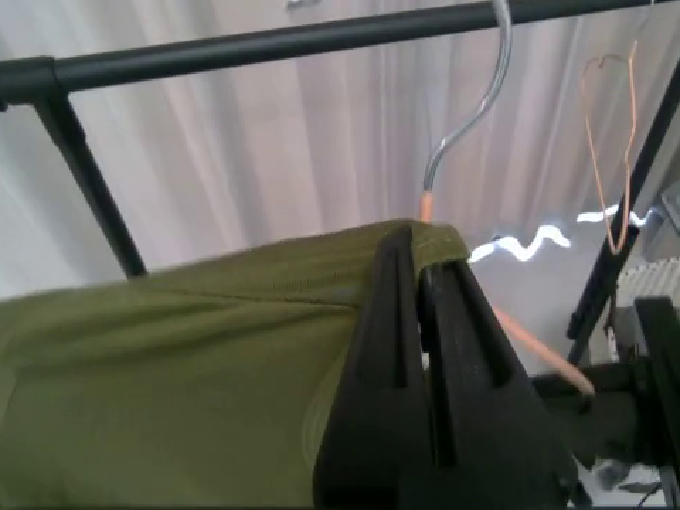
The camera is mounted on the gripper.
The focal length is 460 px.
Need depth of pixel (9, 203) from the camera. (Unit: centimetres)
108.2 centimetres
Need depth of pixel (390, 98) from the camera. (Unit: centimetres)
121.4 centimetres
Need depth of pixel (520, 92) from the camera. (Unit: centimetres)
133.3 centimetres
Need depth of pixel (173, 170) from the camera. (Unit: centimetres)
118.6 centimetres
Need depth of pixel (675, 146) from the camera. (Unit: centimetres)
148.5 centimetres
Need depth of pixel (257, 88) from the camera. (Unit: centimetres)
110.9 centimetres
